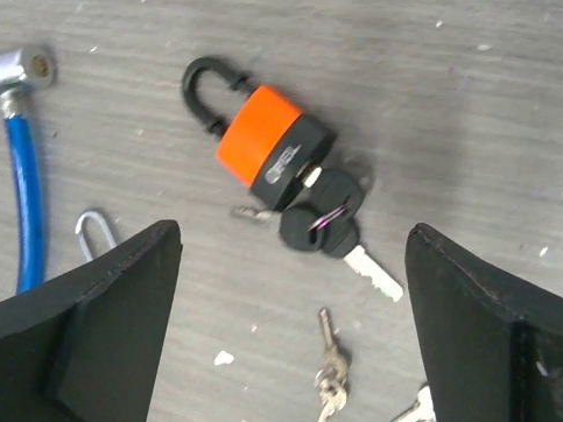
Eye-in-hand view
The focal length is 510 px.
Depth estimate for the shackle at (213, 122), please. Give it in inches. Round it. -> Around 10 inches.
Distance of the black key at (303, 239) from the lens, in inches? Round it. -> Around 9 inches.
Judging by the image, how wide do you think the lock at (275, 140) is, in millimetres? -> Around 43 millimetres.
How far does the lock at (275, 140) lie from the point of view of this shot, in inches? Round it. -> Around 9 inches.
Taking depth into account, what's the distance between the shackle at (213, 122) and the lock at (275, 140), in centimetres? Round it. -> Around 4 centimetres.
